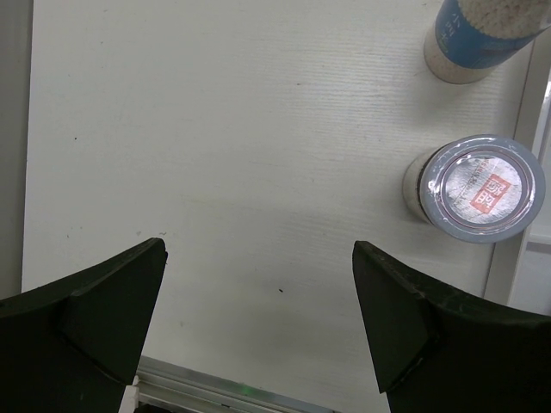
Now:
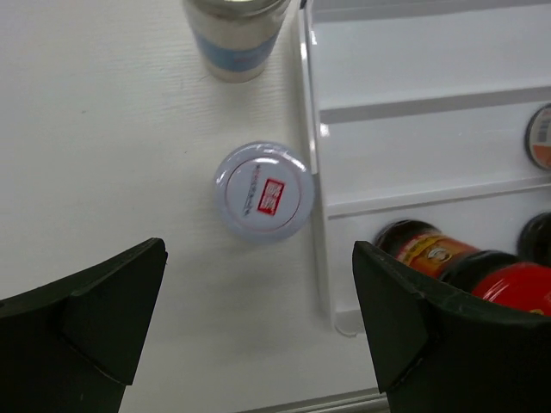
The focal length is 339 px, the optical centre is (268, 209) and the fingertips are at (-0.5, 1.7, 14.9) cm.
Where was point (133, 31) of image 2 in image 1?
[366, 19]
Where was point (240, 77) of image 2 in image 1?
[465, 75]
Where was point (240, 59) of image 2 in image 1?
[488, 51]
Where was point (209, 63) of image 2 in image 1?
[439, 55]
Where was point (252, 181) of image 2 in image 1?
[474, 172]
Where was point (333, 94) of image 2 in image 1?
out of view
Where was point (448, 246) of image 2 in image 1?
out of view
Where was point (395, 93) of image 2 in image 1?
out of view
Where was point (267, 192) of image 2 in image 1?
[487, 188]
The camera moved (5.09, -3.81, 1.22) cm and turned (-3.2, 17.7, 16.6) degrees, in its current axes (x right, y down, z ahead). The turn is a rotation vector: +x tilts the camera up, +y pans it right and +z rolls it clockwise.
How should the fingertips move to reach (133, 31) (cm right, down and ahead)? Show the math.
In image 1: (366, 19)
Lens distortion: small
Without the rotation = (366, 19) rotated by (3.2, -17.7, -16.6) degrees = (200, -9)
Parallax in x = 200 − 133 = 67 px
Pixels from centre = 200 − 268 = -68 px
Depth = (focal length × move right − pixels from centre × move ahead) ÷ parallax = (339 × 5.09 − (-68) × 1.22) ÷ 67 = (1725.51 − (-82.96)) ÷ 67 = 1808.47 ÷ 67 = 27.0 cm
Right of the camera ≈ -10.9 cm
Down from the camera ≈ -14.4 cm
From the fingertips = (right, down, depth) − fingertips = (-10.9, -14.4, 27.0) − (-0.5, 1.7, 14.9) = (-10.4, -16.1, 12.1) cm
Between the fingers? no
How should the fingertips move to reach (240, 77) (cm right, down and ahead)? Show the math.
In image 1: (465, 75)
Lens distortion: small
Without the rotation = (465, 75) rotated by (3.2, -17.7, -16.6) degrees = (304, 35)
Parallax in x = 304 − 240 = 64 px
Pixels from centre = 304 − 268 = 36 px
Depth = (focal length × move right − pixels from centre × move ahead) ÷ parallax = (339 × 5.09 − 36 × 1.22) ÷ 64 = (1725.51 − 43.92) ÷ 64 = 1681.59 ÷ 64 = 26.3 cm
Right of the camera = (x − centre x) × depth ÷ focal length = (240 − 268) × 26.3 ÷ 339 = -2.2 cm
Down from the camera = (y − centre y) × depth ÷ focal length = (77 − 209) × 26.3 ÷ 339 = -10.2 cm
From the fingertips = (right, down, depth) − fingertips = (-2.2, -10.2, 26.3) − (-0.5, 1.7, 14.9) = (-1.7, -11.9, 11.4) cm
Between the fingers? no
